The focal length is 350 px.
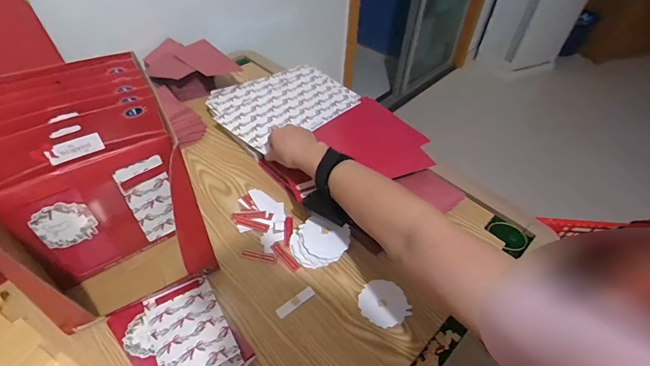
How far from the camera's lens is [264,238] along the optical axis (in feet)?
1.842

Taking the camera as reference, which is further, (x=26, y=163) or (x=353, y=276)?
(x=353, y=276)

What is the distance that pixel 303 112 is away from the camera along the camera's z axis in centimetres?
71.8

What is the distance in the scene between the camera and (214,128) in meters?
0.741

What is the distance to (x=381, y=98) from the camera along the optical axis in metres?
2.326

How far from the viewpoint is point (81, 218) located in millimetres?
429

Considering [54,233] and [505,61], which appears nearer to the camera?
[54,233]

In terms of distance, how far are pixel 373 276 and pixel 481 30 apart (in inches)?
90.70

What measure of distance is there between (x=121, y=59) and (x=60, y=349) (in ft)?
1.237

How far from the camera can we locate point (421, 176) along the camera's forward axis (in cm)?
63.0

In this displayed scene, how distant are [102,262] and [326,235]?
317 mm

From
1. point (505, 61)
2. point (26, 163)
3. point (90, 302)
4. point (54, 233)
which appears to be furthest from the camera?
point (505, 61)

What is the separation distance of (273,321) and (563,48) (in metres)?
2.402

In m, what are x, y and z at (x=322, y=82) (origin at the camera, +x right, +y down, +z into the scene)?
(-0.005, -0.228, 0.802)

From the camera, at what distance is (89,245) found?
0.481m

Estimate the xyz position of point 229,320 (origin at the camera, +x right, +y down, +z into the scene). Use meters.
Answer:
(-0.125, 0.180, 0.466)

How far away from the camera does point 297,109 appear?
0.721 m

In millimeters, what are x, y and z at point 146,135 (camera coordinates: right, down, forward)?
(-215, -58, 427)

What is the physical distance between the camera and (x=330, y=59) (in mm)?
1362

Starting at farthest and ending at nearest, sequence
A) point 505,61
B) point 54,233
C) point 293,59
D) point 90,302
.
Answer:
point 505,61, point 293,59, point 90,302, point 54,233

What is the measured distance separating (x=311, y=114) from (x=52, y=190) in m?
0.445

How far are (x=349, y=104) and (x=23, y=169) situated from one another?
53.7 centimetres

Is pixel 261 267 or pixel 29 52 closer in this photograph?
pixel 261 267
